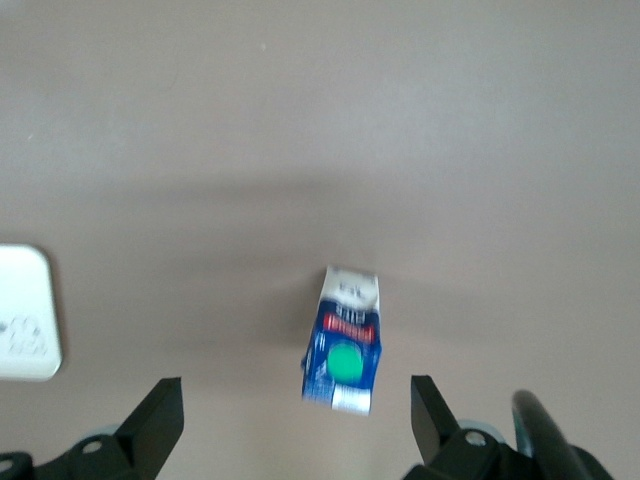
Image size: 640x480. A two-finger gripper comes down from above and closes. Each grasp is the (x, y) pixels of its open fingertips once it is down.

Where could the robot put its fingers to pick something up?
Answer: [[302, 343], [382, 366]]

